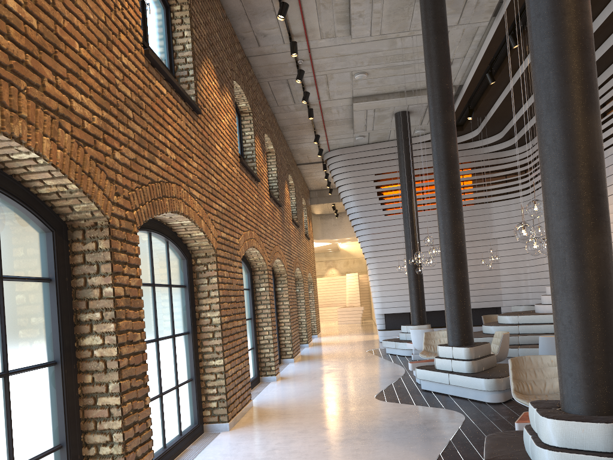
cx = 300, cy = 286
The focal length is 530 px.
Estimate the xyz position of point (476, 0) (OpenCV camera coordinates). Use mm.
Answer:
(2754, -4480, 8266)

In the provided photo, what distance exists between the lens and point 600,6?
8253 mm

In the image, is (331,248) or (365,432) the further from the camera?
(331,248)

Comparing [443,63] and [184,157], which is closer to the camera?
[184,157]

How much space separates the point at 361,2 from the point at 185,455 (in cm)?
694

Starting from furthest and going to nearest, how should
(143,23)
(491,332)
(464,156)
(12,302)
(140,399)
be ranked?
(464,156), (491,332), (143,23), (140,399), (12,302)

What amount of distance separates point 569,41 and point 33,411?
408 centimetres

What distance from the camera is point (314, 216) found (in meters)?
28.8

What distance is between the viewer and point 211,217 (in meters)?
6.48

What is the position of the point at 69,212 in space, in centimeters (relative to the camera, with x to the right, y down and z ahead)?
(-160, -52, 365)

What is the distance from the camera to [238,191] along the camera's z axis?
822 cm

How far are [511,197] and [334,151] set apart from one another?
17.8 ft

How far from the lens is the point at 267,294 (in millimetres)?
10362

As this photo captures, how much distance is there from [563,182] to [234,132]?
19.3 ft

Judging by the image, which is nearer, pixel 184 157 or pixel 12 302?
pixel 12 302

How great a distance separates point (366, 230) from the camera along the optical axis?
1656 centimetres

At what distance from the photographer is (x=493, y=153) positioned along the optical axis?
50.5 ft

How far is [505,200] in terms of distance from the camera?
1505 centimetres

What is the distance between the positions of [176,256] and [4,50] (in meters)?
3.62

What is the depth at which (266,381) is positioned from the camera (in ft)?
33.9

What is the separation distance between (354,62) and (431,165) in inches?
242

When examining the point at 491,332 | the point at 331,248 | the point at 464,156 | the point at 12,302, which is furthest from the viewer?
the point at 331,248

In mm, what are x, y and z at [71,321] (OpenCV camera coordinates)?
(-1627, 247, 3753)
